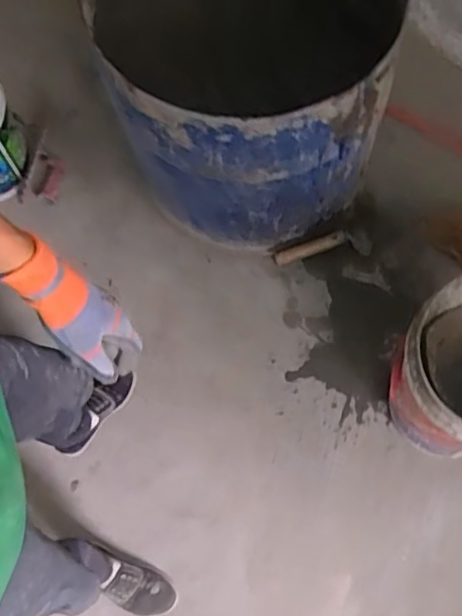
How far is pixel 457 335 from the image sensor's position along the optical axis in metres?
1.143

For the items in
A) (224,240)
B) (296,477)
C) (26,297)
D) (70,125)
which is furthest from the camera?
(70,125)

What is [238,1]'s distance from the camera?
1.404 meters

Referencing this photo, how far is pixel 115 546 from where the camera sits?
4.003 ft

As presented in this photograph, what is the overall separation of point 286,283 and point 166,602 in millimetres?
768

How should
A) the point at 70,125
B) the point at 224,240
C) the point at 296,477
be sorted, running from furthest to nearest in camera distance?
the point at 70,125 > the point at 224,240 > the point at 296,477

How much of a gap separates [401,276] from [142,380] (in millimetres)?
665

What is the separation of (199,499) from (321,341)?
0.458 metres

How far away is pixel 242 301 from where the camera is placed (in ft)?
4.611

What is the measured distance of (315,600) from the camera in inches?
45.32

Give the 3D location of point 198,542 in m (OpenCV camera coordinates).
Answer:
(-0.074, 0.520, 1.232)

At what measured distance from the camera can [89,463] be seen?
4.232ft

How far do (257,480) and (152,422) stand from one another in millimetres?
271

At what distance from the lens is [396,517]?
1.192 m

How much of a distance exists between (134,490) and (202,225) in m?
0.615

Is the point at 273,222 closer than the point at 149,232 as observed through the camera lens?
Yes

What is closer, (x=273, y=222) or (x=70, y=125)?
(x=273, y=222)

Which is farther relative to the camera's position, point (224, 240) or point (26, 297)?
point (224, 240)

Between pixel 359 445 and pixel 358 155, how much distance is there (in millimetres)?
593

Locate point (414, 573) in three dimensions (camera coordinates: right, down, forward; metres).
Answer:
(0.397, 0.572, 1.151)

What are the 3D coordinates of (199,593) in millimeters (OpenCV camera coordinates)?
(-70, 619, 1179)

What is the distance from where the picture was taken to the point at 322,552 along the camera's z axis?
1191 millimetres

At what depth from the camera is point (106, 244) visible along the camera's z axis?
1.463 metres
